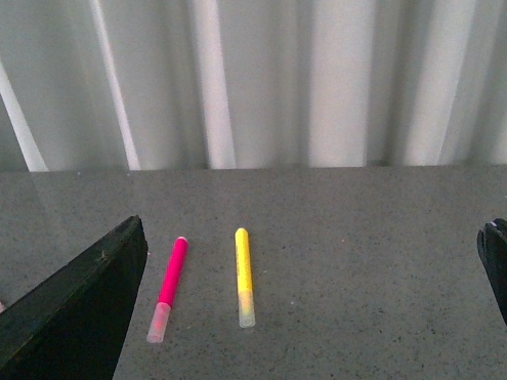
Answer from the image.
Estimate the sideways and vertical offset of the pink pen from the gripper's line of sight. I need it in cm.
12.0 to the left, 28.4 down
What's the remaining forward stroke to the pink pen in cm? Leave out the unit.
23.4
